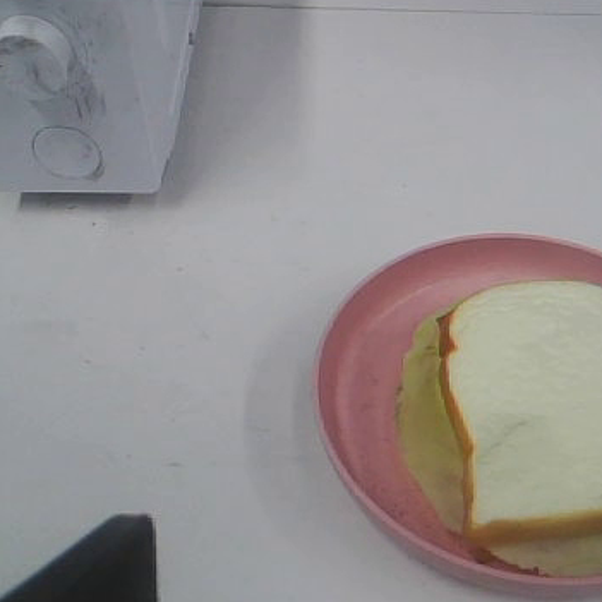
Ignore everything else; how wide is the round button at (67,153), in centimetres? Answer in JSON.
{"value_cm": 3.5}
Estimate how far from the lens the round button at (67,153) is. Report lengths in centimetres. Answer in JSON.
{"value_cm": 48.1}
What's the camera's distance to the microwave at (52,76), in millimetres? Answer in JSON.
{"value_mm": 425}
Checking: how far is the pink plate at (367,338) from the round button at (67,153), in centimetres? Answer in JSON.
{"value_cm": 20.0}
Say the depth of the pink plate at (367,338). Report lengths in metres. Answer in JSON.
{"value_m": 0.450}
